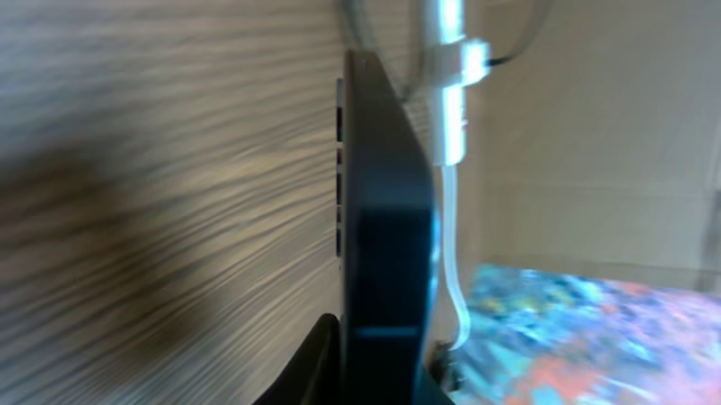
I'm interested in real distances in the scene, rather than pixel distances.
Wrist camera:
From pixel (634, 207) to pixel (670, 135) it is 15.3 cm.
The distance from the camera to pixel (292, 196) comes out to 22.3 cm.
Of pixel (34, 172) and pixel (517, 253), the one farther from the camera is pixel (517, 253).
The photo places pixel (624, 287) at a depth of 81.3 cm.
